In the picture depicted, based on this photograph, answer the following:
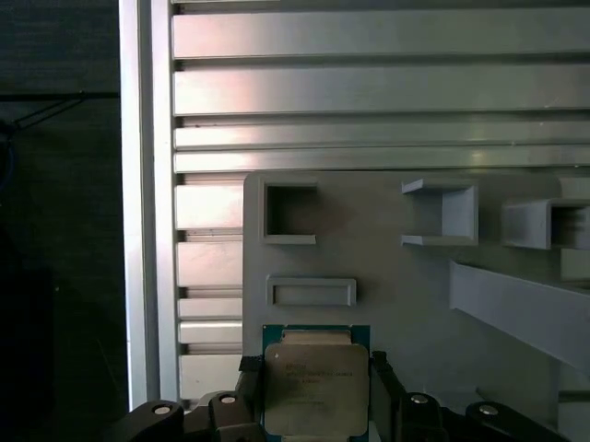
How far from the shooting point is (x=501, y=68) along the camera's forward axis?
10.01 inches

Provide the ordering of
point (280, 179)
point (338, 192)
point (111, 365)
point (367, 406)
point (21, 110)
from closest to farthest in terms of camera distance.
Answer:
1. point (367, 406)
2. point (280, 179)
3. point (338, 192)
4. point (21, 110)
5. point (111, 365)

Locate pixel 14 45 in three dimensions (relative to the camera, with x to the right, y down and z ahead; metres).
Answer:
(-0.879, -0.566, 1.142)

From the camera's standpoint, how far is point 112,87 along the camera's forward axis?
1135mm

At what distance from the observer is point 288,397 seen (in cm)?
14.7

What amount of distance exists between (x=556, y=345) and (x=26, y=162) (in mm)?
1360

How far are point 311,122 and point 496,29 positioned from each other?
5.74 inches

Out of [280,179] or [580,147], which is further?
[580,147]

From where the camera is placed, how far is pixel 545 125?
0.835 feet

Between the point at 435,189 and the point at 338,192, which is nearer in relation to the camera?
the point at 435,189

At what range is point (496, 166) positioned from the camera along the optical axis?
0.255m

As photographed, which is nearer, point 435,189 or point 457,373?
point 435,189

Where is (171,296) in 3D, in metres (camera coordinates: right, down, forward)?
(-0.085, 0.051, 0.257)

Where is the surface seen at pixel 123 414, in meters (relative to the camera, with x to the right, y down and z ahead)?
(-0.522, 0.584, 1.110)

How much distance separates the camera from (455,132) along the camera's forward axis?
0.255 metres

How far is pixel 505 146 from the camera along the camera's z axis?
255 millimetres

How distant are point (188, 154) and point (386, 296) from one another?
16.9cm

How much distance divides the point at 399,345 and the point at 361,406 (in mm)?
112

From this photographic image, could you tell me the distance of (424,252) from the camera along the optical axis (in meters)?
0.249

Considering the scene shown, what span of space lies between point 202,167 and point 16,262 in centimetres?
115.8

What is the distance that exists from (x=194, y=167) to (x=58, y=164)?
1089 millimetres

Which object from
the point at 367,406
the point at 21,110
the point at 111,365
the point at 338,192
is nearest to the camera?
the point at 367,406

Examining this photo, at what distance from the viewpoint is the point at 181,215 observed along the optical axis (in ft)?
0.840
